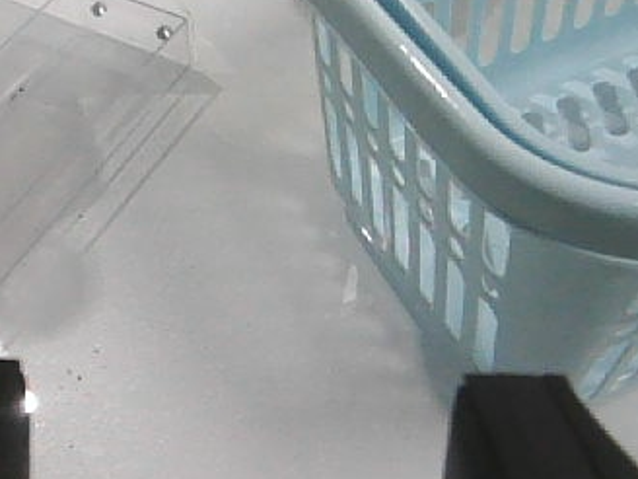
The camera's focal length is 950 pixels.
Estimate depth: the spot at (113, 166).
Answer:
48 centimetres
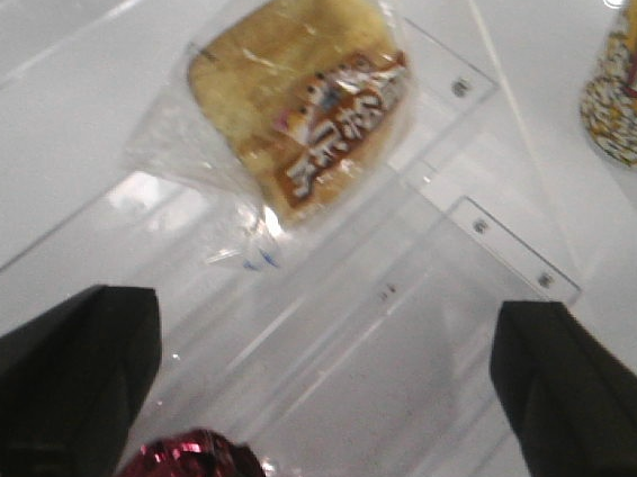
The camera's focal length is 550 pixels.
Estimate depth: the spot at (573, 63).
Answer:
39 centimetres
